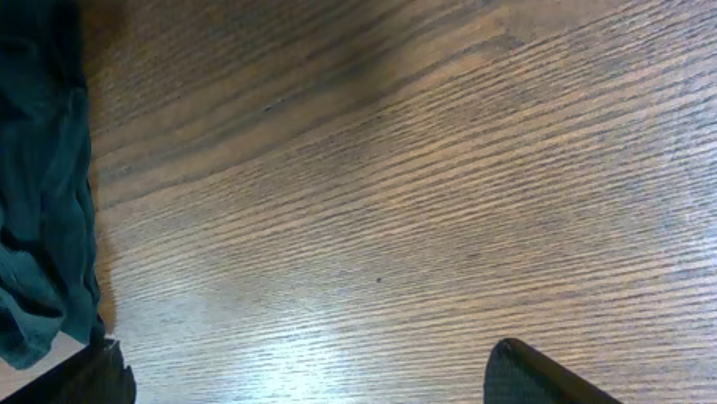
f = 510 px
[request] Point [516, 285] or point [288, 288]: which one is nearer the camera?
[reply] point [516, 285]
[request] How far away from the viewer does point [672, 132] sit? A rough figure will do.
[reply] 13 centimetres
[request] How far away from the viewer does point [618, 393] sit? A rough figure will do.
[reply] 16 centimetres
[request] Estimate depth: point [612, 357]. A rough figure will do.
[reply] 16 centimetres
[request] Work out how far point [483, 220] is from the camera's viewpoint. A rough figure will do.
[reply] 15 centimetres
[request] For this image, determine the depth of point [192, 2]. A rough figure will do.
[reply] 15 centimetres
[request] Checking: how far is point [192, 2] from point [612, 357]? A rough figure will do.
[reply] 17 centimetres
